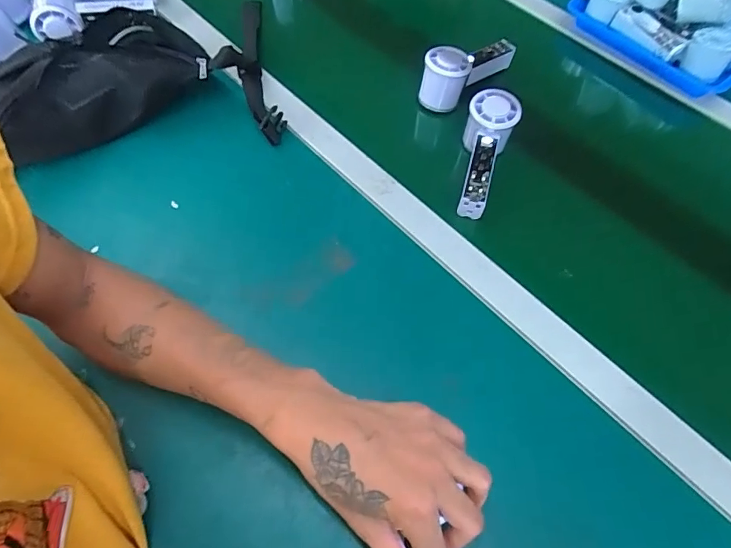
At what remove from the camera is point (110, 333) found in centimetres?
33.7

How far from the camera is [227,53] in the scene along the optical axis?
54.1 centimetres

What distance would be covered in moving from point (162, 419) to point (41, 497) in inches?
4.72

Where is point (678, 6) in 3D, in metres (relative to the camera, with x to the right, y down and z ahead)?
(0.438, -0.375, 0.632)

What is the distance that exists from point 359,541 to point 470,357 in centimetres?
18.1

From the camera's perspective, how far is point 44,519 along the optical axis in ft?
0.852

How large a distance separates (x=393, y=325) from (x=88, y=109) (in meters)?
0.429

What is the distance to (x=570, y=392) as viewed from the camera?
0.405m

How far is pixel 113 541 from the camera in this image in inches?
12.13

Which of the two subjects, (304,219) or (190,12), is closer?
(304,219)

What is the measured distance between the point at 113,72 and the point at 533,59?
0.675 metres

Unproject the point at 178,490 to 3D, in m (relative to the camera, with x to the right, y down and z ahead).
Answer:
(-0.146, 0.170, 0.354)

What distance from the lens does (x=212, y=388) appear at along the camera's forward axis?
0.312m

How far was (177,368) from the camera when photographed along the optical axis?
1.056 ft

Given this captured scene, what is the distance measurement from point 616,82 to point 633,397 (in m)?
0.560

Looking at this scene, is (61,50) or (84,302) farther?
(61,50)

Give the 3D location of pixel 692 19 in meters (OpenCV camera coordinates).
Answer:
(0.463, -0.360, 0.639)

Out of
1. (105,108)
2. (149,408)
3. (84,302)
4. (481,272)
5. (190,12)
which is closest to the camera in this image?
(84,302)

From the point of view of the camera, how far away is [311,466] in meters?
0.282

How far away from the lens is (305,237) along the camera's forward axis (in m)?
0.485

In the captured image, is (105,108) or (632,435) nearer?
(632,435)

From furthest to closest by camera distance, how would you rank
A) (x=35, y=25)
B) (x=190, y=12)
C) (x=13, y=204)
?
(x=190, y=12) > (x=35, y=25) > (x=13, y=204)

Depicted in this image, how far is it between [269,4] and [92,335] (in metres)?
0.651
